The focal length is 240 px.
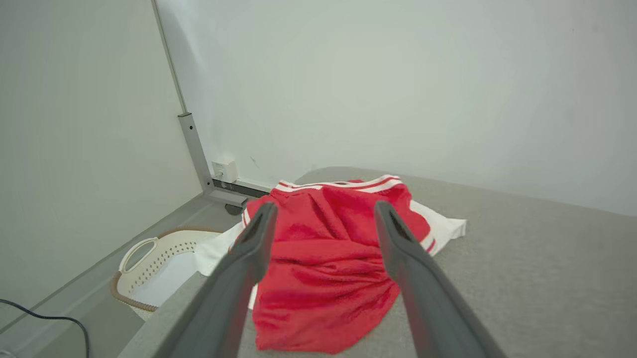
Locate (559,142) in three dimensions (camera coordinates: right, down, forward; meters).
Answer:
(0.523, -0.061, 0.507)

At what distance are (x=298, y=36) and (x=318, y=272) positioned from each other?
64.5cm

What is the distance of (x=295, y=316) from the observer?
18.9 cm

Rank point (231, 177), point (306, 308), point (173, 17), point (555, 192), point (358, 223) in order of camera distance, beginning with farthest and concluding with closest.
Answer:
1. point (231, 177)
2. point (173, 17)
3. point (555, 192)
4. point (358, 223)
5. point (306, 308)

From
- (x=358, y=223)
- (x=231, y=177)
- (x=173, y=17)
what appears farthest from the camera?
(x=231, y=177)

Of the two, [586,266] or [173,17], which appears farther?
[173,17]

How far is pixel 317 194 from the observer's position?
26.3 centimetres

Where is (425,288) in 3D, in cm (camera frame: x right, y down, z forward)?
(2.9, 3.2, 6.6)

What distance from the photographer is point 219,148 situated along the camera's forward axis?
1040mm

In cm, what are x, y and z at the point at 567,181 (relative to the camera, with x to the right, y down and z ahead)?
(57.0, 2.4, 53.2)

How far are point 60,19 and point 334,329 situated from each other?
2.637 ft

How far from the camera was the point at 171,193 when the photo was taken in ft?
2.818

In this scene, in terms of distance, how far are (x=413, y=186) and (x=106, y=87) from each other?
76.2cm

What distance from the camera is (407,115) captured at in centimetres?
63.0

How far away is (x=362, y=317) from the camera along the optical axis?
203mm

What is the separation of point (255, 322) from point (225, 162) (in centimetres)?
91.4

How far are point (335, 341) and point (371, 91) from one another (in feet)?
1.916

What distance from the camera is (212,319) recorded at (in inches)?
2.12

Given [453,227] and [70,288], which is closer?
[453,227]

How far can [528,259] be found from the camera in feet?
0.801

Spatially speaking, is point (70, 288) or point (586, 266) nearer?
point (586, 266)

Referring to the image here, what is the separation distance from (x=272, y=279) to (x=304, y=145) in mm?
649

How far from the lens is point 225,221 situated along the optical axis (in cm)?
95.4
